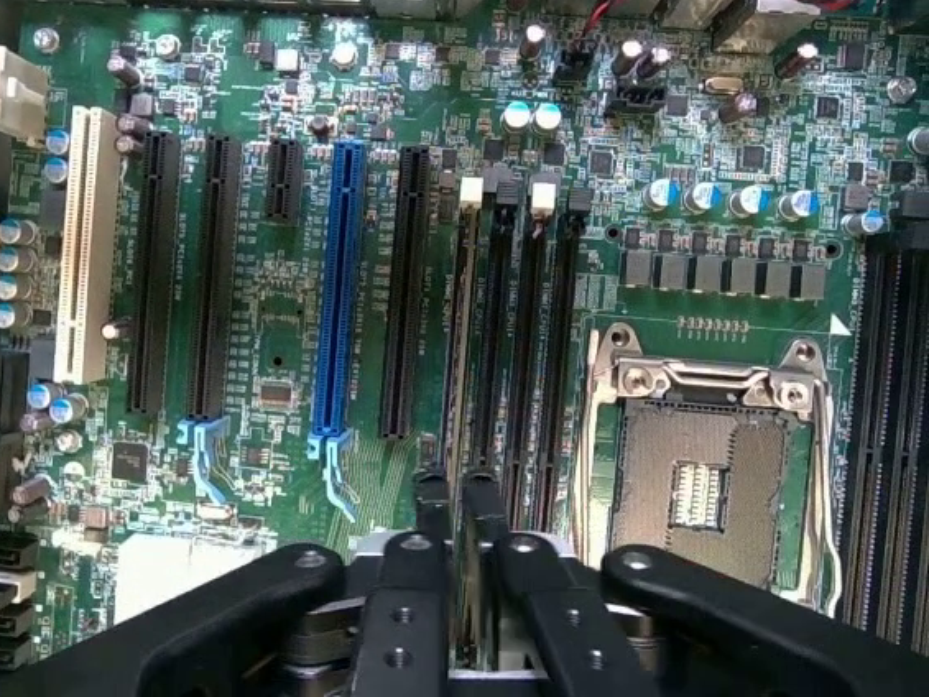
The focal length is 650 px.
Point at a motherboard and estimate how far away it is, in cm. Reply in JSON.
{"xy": [342, 253], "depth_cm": 20.0}
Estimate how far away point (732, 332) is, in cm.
19.9
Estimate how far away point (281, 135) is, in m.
0.21
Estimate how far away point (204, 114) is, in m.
0.21
